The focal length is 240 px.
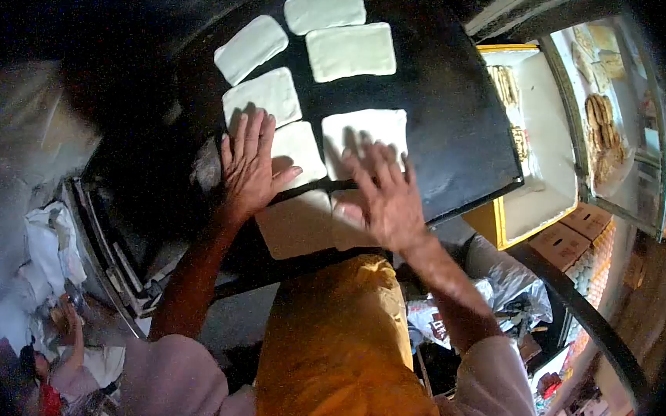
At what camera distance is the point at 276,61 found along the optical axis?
383 mm

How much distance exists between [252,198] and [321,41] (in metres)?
0.313

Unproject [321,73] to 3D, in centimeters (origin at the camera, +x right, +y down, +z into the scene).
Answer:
(-1.9, -24.0, 37.6)

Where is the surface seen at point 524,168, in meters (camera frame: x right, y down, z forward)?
(0.802, -0.177, 0.747)

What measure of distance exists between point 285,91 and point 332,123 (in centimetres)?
10.8

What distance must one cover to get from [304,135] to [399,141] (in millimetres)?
166

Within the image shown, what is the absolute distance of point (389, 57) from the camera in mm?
370

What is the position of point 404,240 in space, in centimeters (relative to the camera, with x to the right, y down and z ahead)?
(10.6, 4.8, 34.0)

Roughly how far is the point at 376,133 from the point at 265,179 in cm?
20.1

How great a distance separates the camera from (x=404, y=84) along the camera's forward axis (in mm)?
381

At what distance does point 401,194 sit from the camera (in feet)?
1.134

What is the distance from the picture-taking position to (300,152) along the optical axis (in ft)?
1.351

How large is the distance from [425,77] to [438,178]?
19.5 centimetres

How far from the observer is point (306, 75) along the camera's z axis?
0.383 meters

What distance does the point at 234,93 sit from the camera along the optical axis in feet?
1.321

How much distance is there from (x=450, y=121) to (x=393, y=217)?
228 millimetres

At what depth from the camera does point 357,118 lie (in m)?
0.394

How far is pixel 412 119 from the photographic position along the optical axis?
0.392 meters
